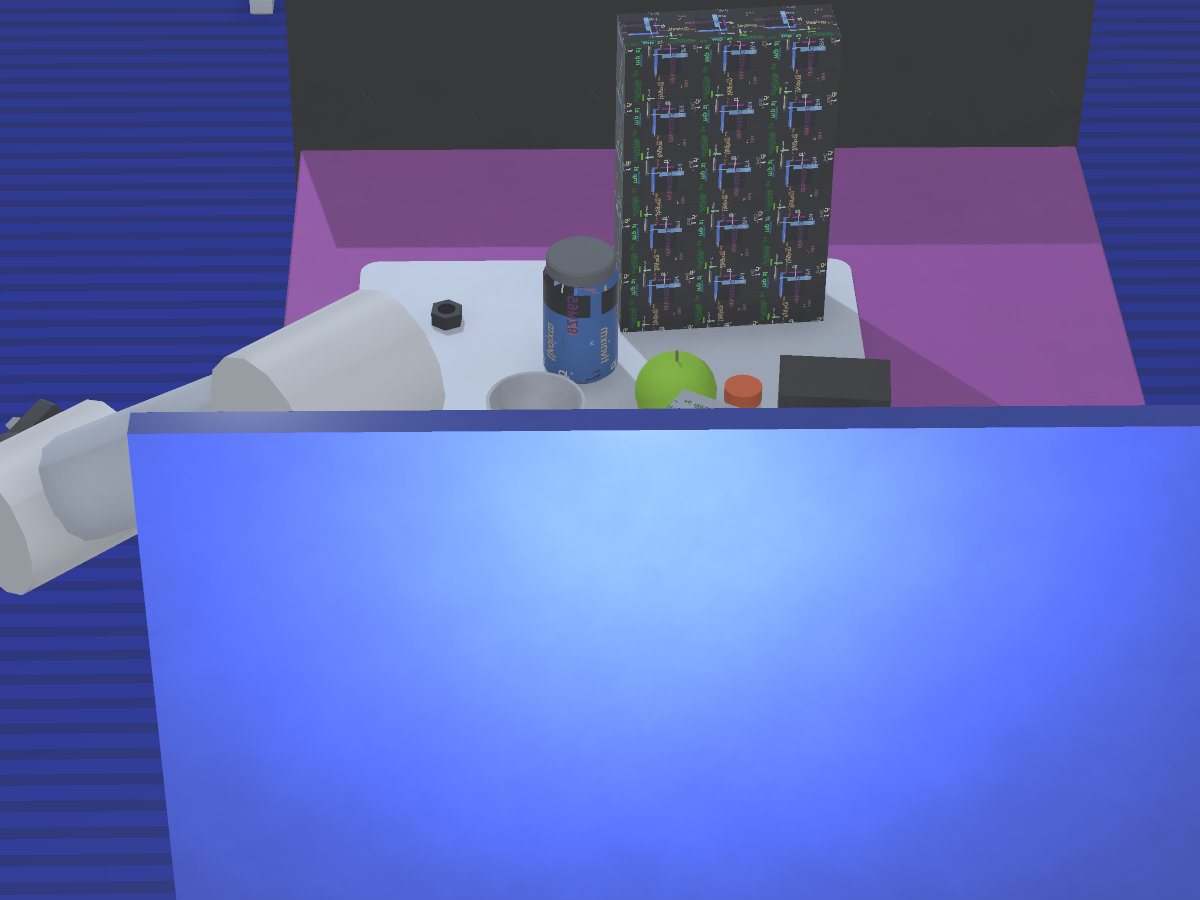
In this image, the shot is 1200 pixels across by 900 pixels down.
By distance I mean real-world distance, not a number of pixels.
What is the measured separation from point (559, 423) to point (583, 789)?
279mm

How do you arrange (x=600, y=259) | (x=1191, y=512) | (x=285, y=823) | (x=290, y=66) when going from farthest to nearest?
(x=290, y=66)
(x=600, y=259)
(x=285, y=823)
(x=1191, y=512)

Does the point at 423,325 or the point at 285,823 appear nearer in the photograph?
the point at 285,823

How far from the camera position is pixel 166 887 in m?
3.196

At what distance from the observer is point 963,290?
9.168ft

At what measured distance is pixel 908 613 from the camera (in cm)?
182.4

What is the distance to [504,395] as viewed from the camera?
2.554 metres

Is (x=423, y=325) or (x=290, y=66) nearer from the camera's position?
(x=423, y=325)

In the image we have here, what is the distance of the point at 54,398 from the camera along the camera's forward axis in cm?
385.8

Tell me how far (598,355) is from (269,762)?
32.93 inches

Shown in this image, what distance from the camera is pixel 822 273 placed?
271.7cm

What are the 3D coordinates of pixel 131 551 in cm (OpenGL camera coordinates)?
(-54.8, -11.9, -362.3)

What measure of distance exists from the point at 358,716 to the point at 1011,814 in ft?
1.352

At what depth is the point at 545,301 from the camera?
2636 mm

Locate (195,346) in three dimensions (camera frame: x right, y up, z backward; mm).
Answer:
(-516, 132, -3948)

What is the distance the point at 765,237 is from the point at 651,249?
0.327 ft

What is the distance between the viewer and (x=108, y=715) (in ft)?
11.157
